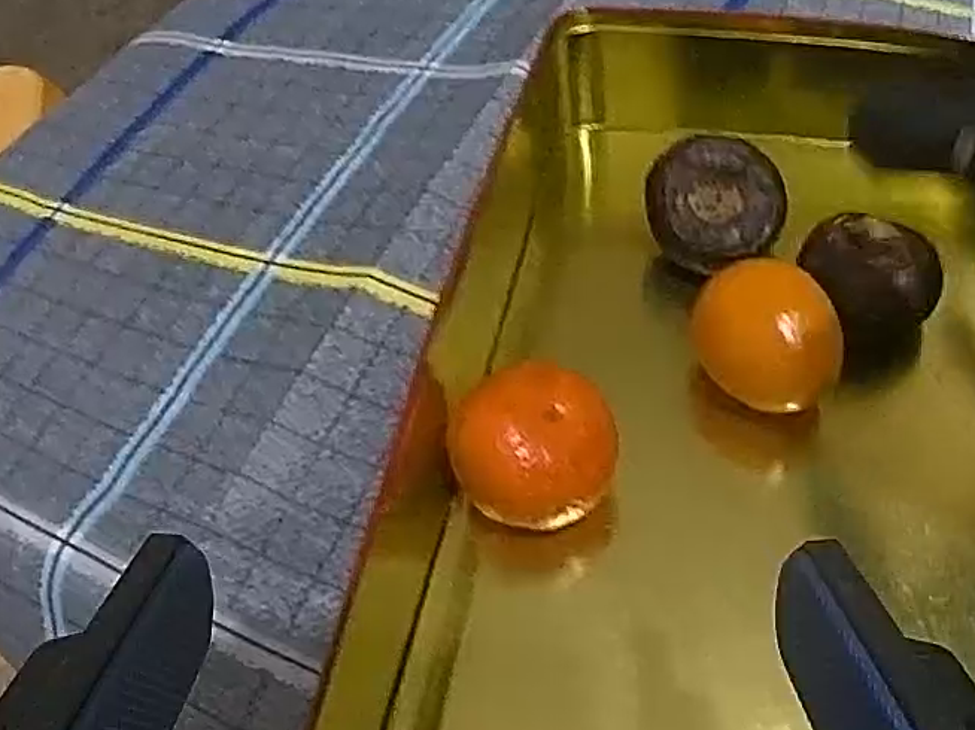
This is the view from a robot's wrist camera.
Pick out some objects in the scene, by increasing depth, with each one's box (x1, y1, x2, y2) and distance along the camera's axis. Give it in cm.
- orange tangerine: [447, 361, 619, 532], 19.0 cm
- orange tangerine: [690, 258, 844, 413], 20.5 cm

